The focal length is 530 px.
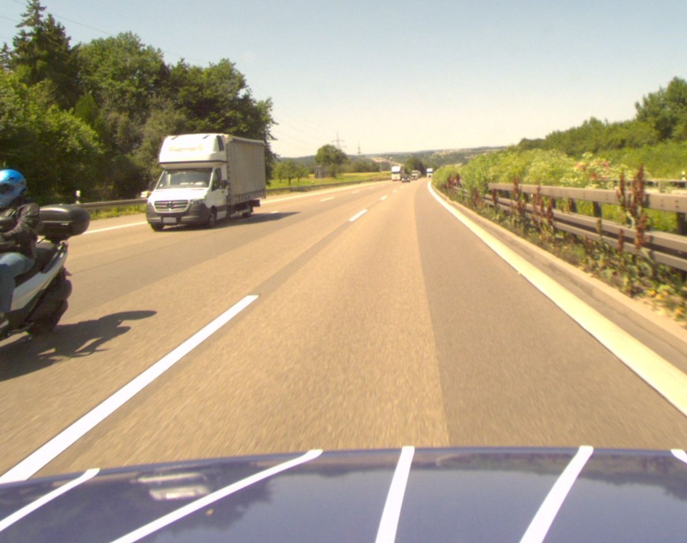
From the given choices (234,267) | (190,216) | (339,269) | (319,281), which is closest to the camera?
(319,281)

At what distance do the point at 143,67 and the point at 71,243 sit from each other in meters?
55.4

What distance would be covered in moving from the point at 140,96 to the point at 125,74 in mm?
2589

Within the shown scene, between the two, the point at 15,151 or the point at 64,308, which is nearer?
the point at 64,308

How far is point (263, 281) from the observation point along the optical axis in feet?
29.7

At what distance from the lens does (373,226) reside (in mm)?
17124

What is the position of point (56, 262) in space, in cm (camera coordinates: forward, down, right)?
(588, -14, -291)

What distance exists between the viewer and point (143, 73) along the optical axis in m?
55.3

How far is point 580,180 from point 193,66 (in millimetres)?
55843

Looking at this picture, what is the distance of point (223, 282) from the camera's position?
29.8 feet

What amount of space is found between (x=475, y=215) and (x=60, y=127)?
2592cm

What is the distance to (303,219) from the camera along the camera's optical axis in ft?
69.8

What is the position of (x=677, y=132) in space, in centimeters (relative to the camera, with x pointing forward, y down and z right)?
(5078, -1455, 3574)

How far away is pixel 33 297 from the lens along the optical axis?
551 centimetres

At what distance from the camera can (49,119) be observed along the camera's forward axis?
29.8m

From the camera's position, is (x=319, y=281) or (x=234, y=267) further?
(x=234, y=267)

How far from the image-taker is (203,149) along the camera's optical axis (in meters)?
18.4

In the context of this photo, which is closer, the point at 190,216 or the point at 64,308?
the point at 64,308

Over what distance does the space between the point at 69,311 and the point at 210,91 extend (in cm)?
5587

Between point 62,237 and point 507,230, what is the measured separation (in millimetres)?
9731

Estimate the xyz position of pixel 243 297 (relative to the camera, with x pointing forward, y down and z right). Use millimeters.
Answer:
(7930, 321, -1384)

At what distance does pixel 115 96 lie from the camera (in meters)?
51.7

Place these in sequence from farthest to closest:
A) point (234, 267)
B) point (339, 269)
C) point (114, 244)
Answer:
point (114, 244) → point (234, 267) → point (339, 269)
